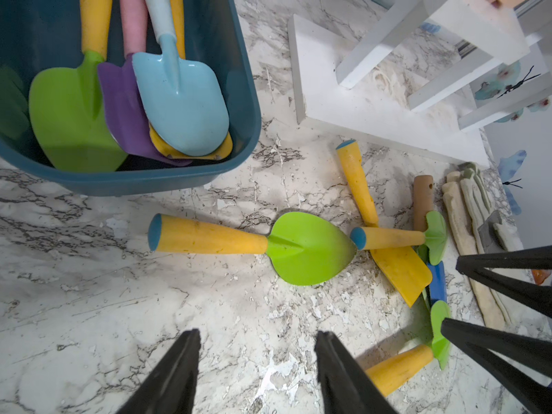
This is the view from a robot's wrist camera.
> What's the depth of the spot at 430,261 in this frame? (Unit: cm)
Maybe 33.8 cm.
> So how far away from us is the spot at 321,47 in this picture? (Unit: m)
About 0.334 m from the camera.
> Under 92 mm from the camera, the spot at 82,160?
no
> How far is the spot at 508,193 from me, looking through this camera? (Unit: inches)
Close to 25.2 in.
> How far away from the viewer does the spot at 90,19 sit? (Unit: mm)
177 mm.
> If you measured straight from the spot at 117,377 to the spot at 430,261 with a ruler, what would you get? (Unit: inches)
I'd say 14.7 in.
